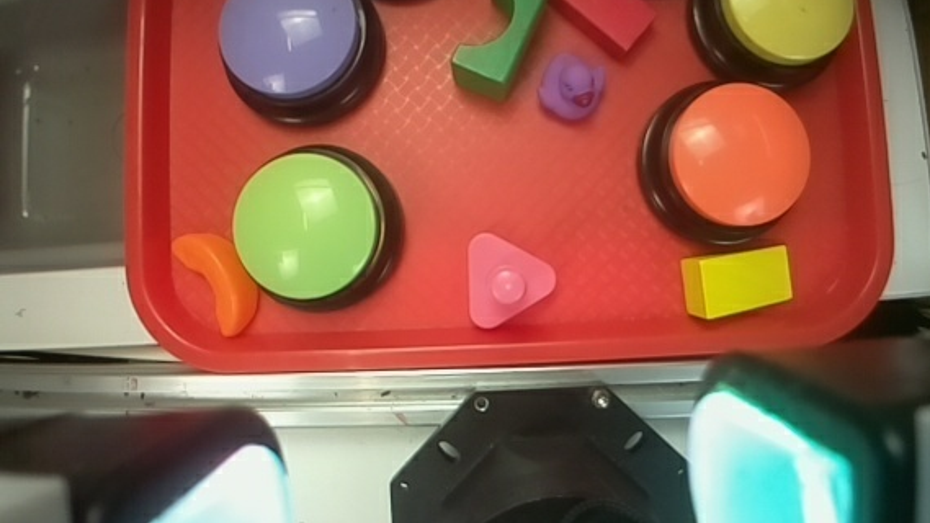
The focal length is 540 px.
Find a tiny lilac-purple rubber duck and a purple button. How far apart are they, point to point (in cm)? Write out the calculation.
Tiny lilac-purple rubber duck: pixel (571, 87), depth ≈ 27.9 cm
Purple button: pixel (296, 30), depth ≈ 27.3 cm
Gap in the image plane ≈ 14.5 cm
Depth gap = 27.9 − 27.3 = 0.6 cm
Distance = √(gap in the image plane² + depth gap²) = √(14.5² + 0.6²) = 14.5 cm
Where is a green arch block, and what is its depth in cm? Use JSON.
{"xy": [522, 30], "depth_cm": 27.4}
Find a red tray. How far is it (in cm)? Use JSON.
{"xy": [443, 321], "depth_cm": 29.9}
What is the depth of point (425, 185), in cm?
30.0
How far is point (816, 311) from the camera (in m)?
0.288
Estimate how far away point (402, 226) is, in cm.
29.8
